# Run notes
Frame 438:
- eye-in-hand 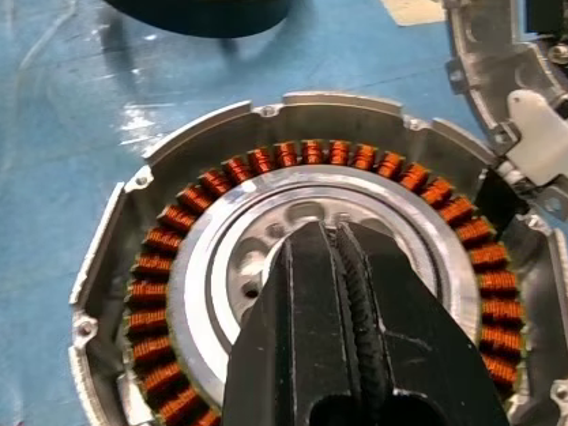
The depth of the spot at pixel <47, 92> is 19.3 cm.
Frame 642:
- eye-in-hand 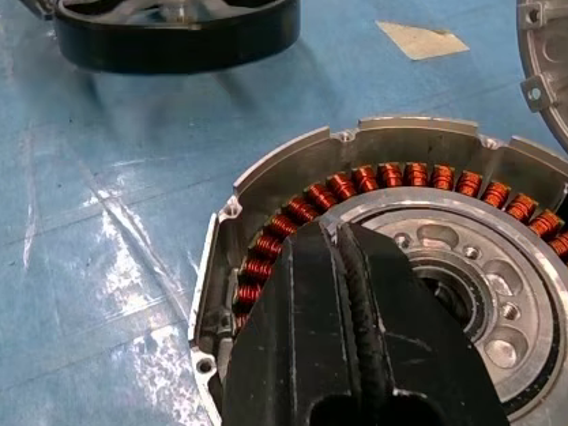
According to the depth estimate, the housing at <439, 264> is 11.4 cm from the camera.
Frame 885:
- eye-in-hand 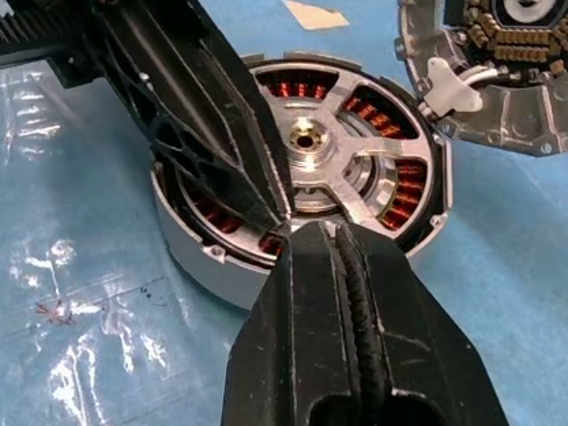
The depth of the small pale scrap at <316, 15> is 28.1 cm.
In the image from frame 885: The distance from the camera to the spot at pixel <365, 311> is 7.2 cm.
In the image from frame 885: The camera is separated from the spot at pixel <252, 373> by 6.5 cm.
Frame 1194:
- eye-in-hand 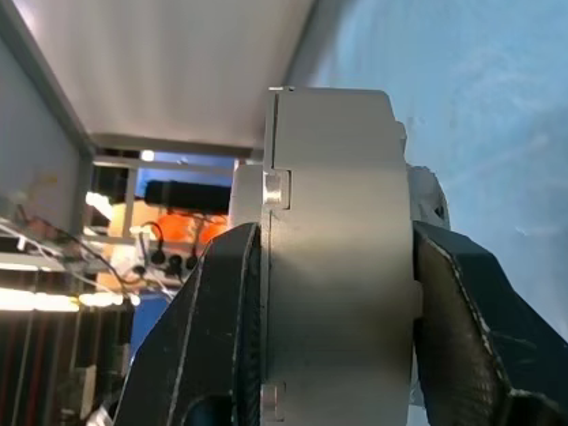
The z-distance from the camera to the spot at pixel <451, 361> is 7.4 cm.
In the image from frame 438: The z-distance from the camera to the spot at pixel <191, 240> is 11.7 cm.
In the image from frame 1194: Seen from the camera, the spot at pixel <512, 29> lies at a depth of 21.2 cm.
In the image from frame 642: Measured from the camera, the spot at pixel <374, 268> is 7.9 cm away.
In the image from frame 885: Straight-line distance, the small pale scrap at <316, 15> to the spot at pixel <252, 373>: 25.0 cm.
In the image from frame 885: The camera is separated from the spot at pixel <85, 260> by 17.9 cm.
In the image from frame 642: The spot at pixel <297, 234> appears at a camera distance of 9.6 cm.
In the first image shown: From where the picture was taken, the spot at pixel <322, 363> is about 6.1 cm away.
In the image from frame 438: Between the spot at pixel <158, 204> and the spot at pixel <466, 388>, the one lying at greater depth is the spot at pixel <158, 204>.
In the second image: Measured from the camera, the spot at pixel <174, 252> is 15.1 cm away.
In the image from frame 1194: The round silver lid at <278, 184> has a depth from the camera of 9.3 cm.
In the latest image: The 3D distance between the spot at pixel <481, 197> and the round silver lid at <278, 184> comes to 15.9 cm.
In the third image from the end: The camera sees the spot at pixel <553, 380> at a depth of 9.9 cm.
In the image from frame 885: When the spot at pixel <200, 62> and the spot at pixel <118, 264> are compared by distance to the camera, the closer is the spot at pixel <200, 62>.
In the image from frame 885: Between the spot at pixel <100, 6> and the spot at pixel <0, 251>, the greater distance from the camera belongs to the spot at pixel <0, 251>.
